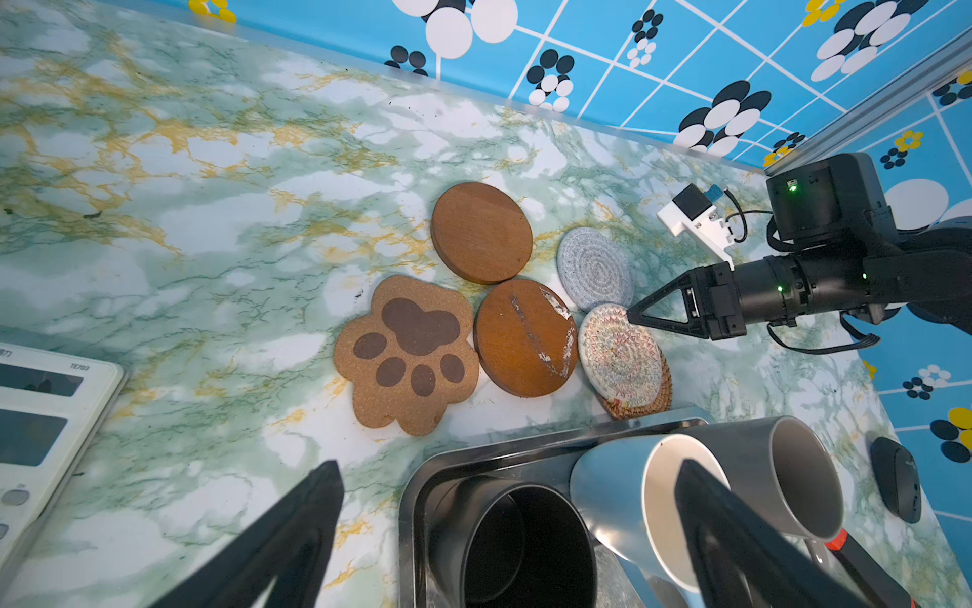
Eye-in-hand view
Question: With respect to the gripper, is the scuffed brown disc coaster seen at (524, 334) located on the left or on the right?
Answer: right

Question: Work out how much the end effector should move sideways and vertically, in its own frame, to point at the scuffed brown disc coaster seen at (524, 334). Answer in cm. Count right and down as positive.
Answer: [2.1, 10.3]

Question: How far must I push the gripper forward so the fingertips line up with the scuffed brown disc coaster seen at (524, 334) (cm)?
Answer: 21.3

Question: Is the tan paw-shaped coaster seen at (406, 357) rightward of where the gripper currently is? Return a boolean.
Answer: False

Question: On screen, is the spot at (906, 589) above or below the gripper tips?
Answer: Below

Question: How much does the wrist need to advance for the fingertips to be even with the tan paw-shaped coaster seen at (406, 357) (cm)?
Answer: 16.6

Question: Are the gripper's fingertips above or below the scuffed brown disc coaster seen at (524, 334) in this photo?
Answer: Below

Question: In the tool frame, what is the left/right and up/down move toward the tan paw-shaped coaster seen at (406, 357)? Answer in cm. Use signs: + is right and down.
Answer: [-8.0, 9.1]

